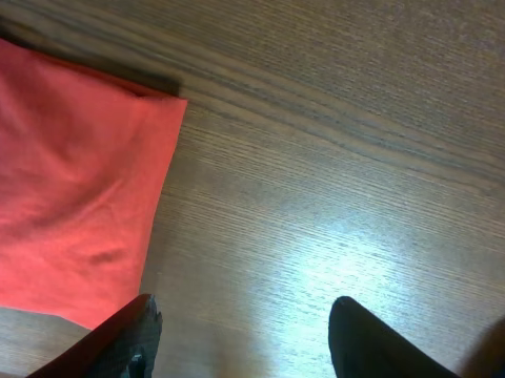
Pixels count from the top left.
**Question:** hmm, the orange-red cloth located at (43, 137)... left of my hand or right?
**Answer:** My answer: left.

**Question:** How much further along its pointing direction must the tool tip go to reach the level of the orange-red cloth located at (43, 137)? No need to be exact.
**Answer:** 15 cm in the pointing direction.

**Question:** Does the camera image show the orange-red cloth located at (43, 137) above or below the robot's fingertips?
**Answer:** In the camera image, the orange-red cloth located at (43, 137) is above the robot's fingertips.

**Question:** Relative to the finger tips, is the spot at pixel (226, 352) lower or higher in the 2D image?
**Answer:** The spot at pixel (226, 352) is lower in the 2D image.

